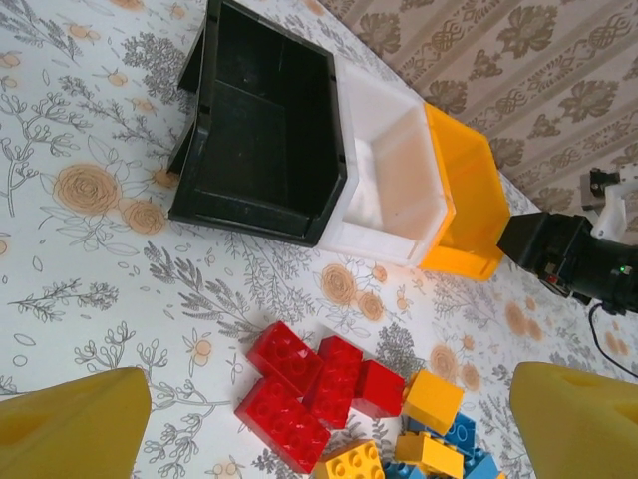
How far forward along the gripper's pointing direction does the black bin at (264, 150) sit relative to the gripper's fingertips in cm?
30.6
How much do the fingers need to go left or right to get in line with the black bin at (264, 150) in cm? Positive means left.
5.9
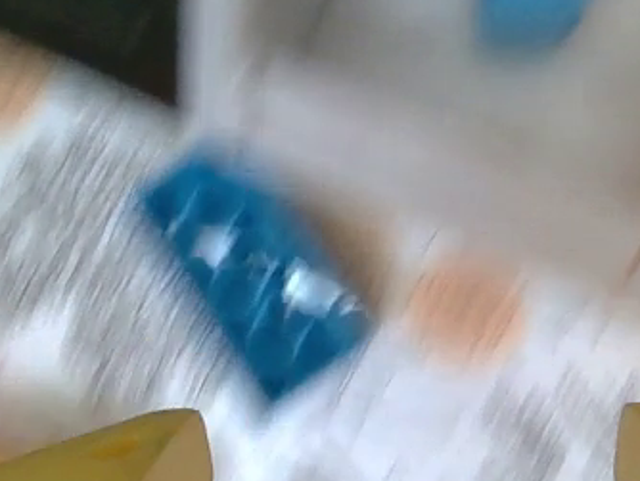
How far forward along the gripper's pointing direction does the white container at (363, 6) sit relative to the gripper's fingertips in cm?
13.8
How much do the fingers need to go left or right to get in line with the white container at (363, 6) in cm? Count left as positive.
1.2
